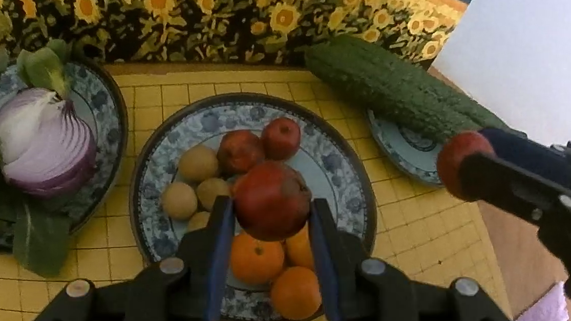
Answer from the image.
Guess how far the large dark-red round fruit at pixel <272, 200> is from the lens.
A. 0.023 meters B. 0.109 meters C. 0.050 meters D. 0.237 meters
B

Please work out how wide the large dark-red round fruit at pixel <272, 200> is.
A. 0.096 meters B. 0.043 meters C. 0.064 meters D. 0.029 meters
D

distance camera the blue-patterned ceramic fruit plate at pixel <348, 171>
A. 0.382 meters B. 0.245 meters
B

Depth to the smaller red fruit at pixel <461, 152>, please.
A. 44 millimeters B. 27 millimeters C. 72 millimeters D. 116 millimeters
D

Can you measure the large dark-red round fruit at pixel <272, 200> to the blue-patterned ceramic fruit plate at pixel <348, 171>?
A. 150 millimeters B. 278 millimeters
A

